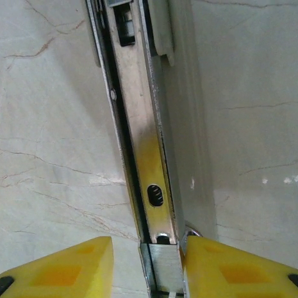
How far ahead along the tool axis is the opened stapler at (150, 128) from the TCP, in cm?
0.5 cm
